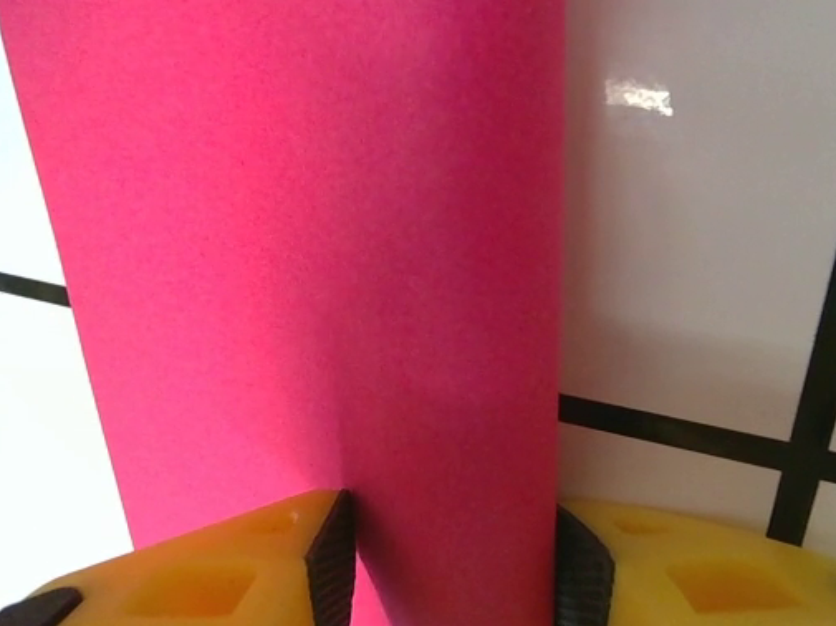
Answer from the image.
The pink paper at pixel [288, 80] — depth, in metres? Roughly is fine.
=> 0.07 metres.
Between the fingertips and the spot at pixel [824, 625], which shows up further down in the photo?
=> The spot at pixel [824, 625].
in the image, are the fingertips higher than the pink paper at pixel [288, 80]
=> No.
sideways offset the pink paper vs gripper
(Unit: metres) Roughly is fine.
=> Left by 0.02 metres.
